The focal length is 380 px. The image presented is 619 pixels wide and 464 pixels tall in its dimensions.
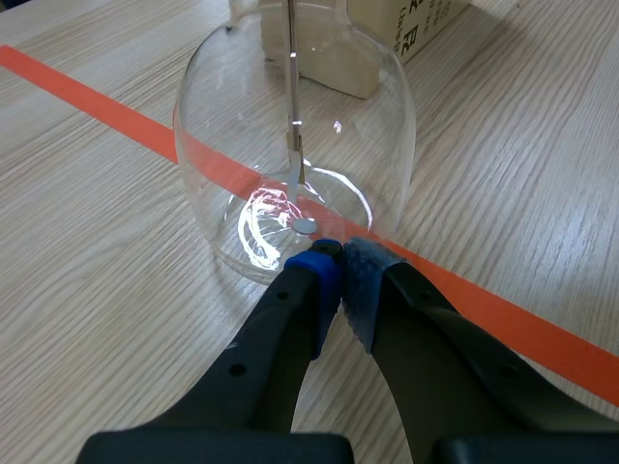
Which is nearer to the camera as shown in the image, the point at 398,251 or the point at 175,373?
the point at 175,373

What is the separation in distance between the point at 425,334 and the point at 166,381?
0.368ft

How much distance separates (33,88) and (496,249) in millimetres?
329

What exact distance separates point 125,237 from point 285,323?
0.472 feet

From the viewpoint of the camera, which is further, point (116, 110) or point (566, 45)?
point (566, 45)

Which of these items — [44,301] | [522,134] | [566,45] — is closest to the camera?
[44,301]

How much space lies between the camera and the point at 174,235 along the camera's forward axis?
19.2 centimetres

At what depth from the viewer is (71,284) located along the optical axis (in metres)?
0.18

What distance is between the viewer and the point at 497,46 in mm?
287

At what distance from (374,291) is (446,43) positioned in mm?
263

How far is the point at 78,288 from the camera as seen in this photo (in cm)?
17.6

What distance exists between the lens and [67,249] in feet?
0.62

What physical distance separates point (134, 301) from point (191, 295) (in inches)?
1.02

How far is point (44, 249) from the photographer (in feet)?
0.62

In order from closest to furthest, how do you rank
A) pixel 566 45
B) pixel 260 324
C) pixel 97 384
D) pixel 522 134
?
pixel 260 324, pixel 97 384, pixel 522 134, pixel 566 45

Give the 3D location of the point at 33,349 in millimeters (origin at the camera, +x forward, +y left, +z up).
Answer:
(160, 118, -46)

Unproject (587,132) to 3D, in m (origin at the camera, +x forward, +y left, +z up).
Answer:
(0.228, -0.166, 0.065)

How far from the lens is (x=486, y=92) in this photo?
10.00 inches

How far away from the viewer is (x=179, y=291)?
0.17 metres

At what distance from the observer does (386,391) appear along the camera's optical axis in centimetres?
14.5

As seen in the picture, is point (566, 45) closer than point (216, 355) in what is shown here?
No

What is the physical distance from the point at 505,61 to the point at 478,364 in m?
0.28

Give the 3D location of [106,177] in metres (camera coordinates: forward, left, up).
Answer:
(0.219, 0.119, 0.036)
